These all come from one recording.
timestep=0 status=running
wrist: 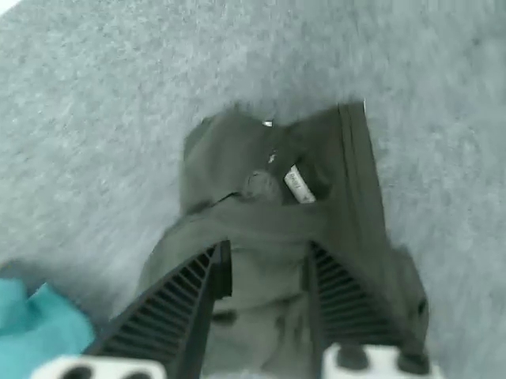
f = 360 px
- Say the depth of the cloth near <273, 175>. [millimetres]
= 231
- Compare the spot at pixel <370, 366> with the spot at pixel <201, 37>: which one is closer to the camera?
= spot at pixel <370, 366>
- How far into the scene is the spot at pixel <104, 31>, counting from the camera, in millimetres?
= 308
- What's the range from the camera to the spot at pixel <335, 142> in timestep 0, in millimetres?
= 258
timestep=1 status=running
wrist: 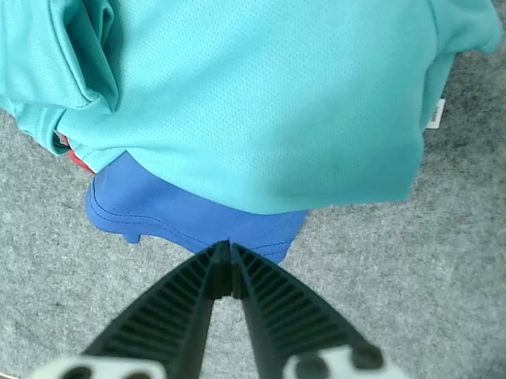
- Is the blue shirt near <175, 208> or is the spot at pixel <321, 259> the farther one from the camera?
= spot at pixel <321, 259>
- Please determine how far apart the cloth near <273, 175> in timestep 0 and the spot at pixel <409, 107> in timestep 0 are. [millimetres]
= 118
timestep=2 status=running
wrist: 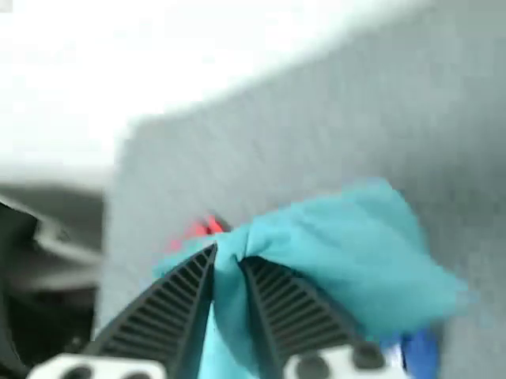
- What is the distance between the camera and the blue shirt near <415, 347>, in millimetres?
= 234
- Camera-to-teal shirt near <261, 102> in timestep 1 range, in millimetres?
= 140
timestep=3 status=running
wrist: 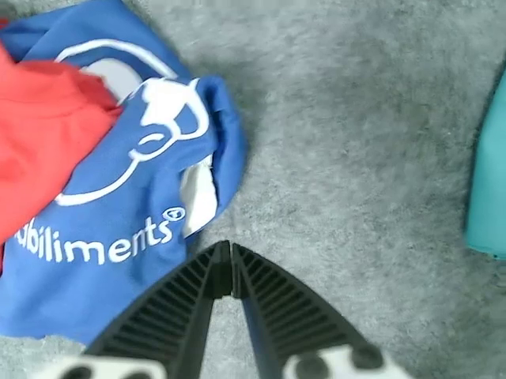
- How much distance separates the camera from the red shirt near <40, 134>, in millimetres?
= 185
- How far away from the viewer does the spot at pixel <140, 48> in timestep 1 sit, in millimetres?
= 156
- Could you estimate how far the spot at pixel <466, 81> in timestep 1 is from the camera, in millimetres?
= 204
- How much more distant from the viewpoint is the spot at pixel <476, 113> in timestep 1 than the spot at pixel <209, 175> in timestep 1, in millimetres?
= 48
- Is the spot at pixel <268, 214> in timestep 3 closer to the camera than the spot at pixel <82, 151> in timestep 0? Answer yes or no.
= yes
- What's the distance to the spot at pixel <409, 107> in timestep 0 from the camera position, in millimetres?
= 263
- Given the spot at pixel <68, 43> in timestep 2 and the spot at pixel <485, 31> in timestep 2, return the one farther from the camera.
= spot at pixel <68, 43> in timestep 2
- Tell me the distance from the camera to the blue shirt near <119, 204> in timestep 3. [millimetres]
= 194
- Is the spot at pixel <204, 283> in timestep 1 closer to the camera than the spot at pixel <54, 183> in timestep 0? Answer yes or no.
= yes
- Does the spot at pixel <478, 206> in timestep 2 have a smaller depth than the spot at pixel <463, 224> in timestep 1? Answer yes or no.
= no
